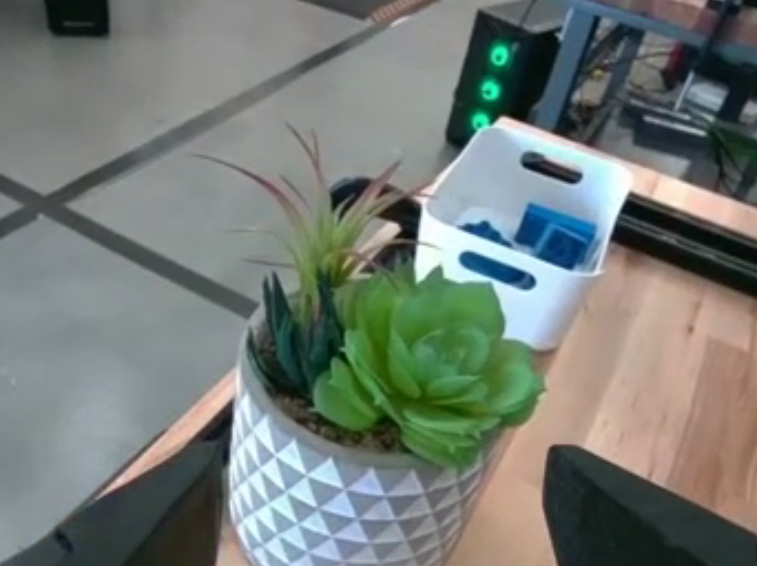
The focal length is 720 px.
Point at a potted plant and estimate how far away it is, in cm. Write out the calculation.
Pixel: (388, 381)
Endpoints: (238, 372), (532, 358)
Size in the image = sqrt((532 - 238)**2 + (372 - 358)**2) = 294 px
Actual size ~ 12.7 cm
Distance from the camera = focal length * actual size / size in the image = 720 * 12.7 / 294 = 31.1 cm
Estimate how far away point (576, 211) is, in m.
0.640
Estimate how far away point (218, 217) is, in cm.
222.3
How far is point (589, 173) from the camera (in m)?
0.638
